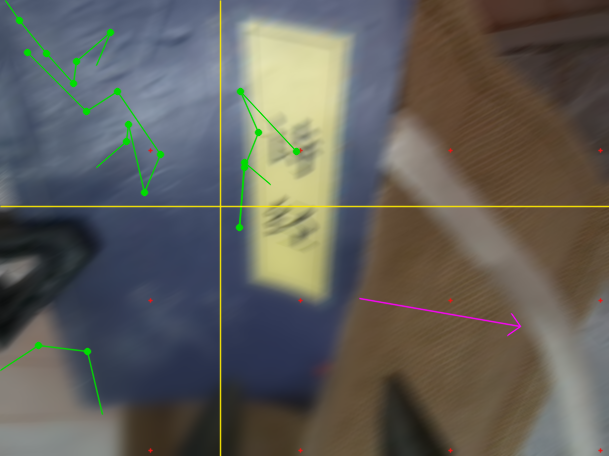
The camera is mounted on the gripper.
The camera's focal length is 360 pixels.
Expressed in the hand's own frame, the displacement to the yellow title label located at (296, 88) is 0.006m to the left, 0.067m up and 0.040m forward.
